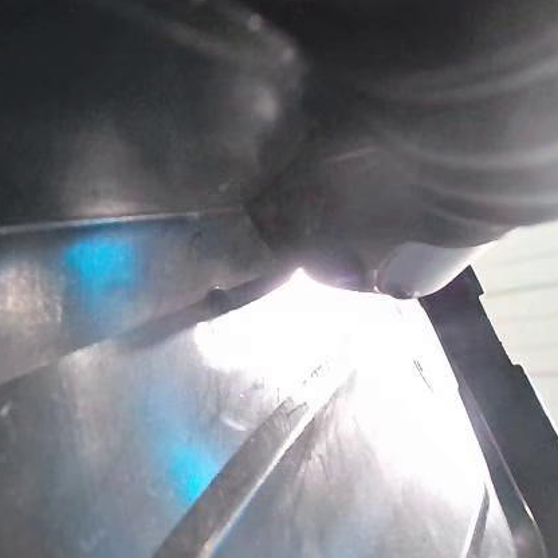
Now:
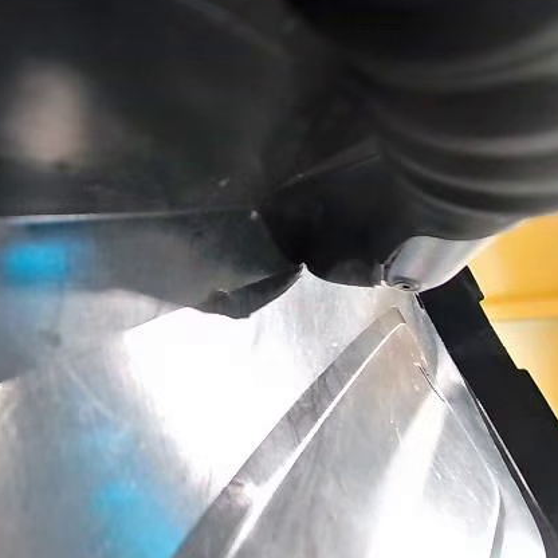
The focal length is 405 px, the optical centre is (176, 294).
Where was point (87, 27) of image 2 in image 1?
on the gripper
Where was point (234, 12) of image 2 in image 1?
on the gripper
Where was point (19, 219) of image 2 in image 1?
moved
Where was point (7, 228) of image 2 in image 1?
moved
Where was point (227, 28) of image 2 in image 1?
on the gripper
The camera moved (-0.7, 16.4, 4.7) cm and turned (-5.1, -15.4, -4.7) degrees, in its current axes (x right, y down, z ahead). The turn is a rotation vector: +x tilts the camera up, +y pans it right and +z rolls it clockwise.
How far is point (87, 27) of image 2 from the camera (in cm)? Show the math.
Match in image 1: it moves with the camera, so can't triangulate
Estimated depth ≈ 5.1 cm
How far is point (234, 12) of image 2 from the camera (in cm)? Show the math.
Match in image 1: it moves with the camera, so can't triangulate
Estimated depth ≈ 5.5 cm
